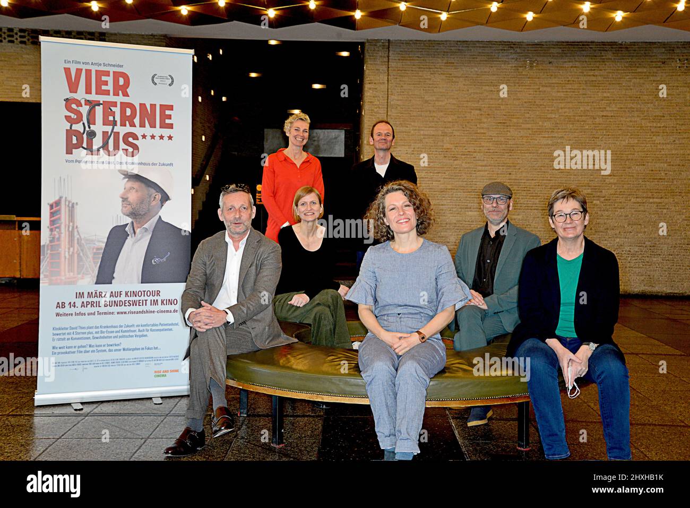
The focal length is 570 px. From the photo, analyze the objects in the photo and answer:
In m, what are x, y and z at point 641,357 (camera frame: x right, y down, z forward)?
(2.95, 1.03, 5.67)

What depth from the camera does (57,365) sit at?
12.5 feet

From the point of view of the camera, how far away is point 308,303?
161 inches

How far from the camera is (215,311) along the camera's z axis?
3.23m

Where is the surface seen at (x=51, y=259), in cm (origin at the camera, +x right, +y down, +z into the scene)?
(-193, 3, 375)

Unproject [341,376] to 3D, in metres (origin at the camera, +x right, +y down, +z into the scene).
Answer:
(-0.02, 0.63, 2.95)

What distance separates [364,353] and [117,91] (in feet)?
8.08

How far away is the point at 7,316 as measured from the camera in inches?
292

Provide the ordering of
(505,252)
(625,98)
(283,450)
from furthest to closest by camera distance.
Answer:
(625,98), (505,252), (283,450)

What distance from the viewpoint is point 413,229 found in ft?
10.4

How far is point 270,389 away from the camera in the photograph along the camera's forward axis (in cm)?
309

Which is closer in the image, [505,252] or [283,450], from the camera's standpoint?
[283,450]

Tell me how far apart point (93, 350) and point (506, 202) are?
298cm

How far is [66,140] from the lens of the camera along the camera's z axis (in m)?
3.74

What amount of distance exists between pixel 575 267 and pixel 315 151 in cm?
1358

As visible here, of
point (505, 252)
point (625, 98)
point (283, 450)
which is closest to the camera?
point (283, 450)

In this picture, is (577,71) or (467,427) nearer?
(467,427)

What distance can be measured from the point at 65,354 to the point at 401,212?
8.05ft

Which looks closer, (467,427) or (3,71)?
(467,427)

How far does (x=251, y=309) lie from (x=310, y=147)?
13225mm

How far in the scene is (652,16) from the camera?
336 inches

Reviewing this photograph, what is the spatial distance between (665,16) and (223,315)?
8.56 m

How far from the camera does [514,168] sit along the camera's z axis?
1071cm
